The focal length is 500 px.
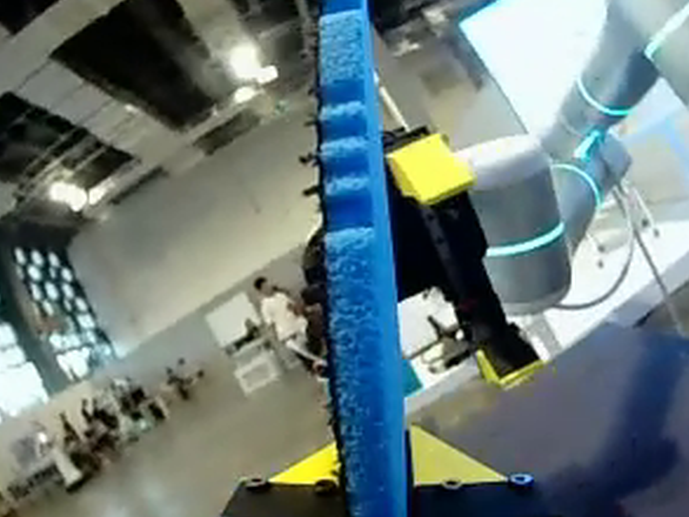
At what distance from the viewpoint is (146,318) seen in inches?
337.28

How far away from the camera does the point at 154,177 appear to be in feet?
27.64

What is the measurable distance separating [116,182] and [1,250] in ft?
9.01

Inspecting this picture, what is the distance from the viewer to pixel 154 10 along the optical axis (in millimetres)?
5683

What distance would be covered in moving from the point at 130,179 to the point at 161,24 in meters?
3.23

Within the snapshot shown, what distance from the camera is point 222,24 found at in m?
6.42

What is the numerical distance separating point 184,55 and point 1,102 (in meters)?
2.89

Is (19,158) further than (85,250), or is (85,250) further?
(85,250)

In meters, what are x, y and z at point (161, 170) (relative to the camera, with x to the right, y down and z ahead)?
(-3.309, -1.538, 8.403)

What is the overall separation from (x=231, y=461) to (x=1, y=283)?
6194mm

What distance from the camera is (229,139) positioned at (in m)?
8.34

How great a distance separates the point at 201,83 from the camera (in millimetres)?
7655

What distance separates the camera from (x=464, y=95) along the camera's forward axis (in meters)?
7.00

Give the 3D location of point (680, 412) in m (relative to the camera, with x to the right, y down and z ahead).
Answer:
(0.471, 0.227, 0.566)

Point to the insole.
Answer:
(356, 273)

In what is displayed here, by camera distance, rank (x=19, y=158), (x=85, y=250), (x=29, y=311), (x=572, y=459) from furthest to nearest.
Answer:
(x=85, y=250), (x=29, y=311), (x=19, y=158), (x=572, y=459)

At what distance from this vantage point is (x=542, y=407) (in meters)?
0.86

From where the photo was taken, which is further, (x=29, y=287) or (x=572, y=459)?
(x=29, y=287)
